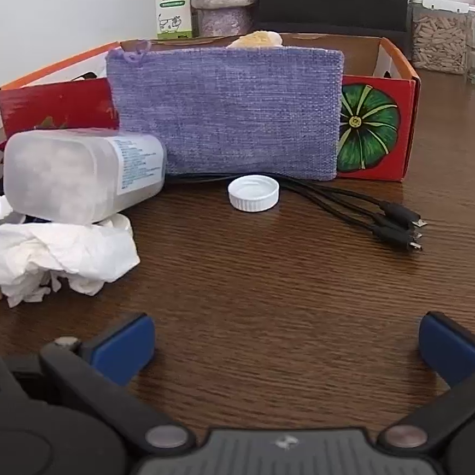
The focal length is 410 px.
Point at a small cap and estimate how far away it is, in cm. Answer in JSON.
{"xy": [255, 192], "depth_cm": 23.8}
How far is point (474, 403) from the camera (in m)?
0.06
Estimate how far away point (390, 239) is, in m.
0.20
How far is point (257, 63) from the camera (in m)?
0.21
